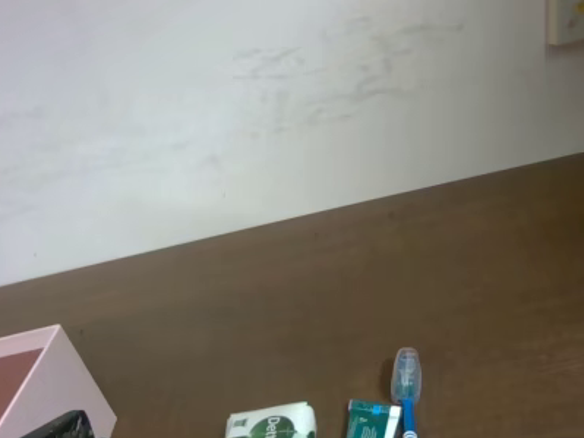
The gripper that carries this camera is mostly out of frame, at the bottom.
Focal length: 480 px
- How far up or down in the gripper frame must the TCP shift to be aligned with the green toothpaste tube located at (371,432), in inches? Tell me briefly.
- Move the gripper 5.6in down.
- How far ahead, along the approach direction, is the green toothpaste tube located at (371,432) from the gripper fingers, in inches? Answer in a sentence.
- Depth-wise, along the approach, the green toothpaste tube located at (371,432) lies in front of the fingers by 5.8in.
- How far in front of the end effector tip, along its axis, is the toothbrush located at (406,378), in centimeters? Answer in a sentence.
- The along-axis distance from the fingertips to the toothbrush located at (406,378) works out to 17.9cm.
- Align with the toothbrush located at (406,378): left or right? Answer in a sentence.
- To reach the toothbrush located at (406,378), the hand has to go right.
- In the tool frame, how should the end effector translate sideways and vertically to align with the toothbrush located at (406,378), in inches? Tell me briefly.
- Go 2.1in right and 5.0in down.
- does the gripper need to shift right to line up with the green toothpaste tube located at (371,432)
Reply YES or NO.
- YES
